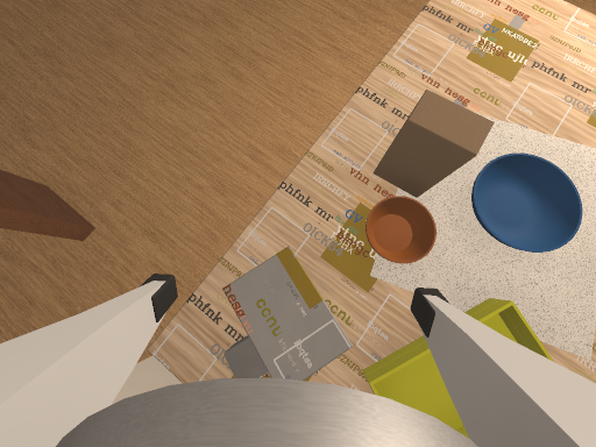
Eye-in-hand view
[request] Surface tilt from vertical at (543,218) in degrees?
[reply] 58°
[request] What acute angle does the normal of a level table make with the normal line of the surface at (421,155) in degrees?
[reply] 90°
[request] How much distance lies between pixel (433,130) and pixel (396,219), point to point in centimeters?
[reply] 14cm
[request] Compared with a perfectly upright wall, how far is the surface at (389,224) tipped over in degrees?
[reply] 90°
